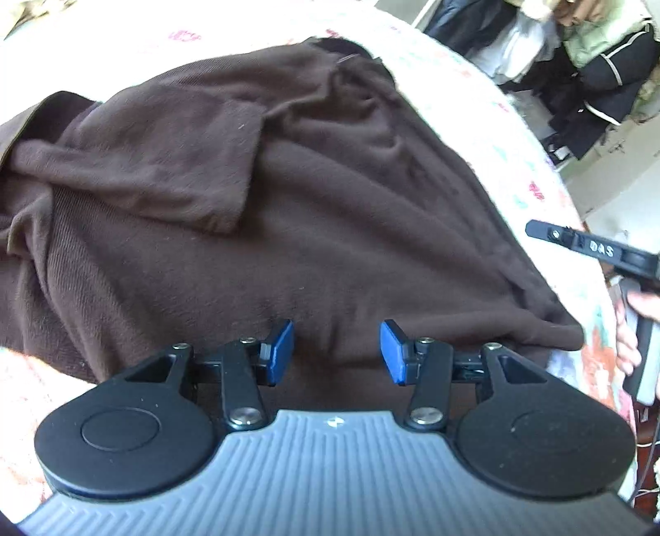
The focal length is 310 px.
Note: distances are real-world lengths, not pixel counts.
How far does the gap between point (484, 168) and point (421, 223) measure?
0.236 meters

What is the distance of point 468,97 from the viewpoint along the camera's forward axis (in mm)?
543

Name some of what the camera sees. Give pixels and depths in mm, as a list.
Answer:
- brown garment (330,215): 206 mm

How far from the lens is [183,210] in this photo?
15.6cm

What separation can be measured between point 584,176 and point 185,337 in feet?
10.026

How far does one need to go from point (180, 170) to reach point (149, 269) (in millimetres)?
63

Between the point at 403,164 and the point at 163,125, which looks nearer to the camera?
the point at 163,125

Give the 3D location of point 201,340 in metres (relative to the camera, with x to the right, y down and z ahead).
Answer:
(-0.066, 0.042, 0.139)

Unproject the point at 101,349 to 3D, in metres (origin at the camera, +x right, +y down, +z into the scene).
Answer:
(-0.110, 0.044, 0.110)

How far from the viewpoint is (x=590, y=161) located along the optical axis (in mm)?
1825

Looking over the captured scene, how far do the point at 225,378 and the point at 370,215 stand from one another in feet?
0.533

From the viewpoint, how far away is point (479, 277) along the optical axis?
24.9cm

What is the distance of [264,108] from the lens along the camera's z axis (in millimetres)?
196

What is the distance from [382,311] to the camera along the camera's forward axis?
19.7cm

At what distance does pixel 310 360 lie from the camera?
16.2 centimetres

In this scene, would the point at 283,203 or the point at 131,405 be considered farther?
the point at 283,203

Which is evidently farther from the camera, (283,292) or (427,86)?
(427,86)

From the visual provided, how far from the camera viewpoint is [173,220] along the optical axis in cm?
15.5
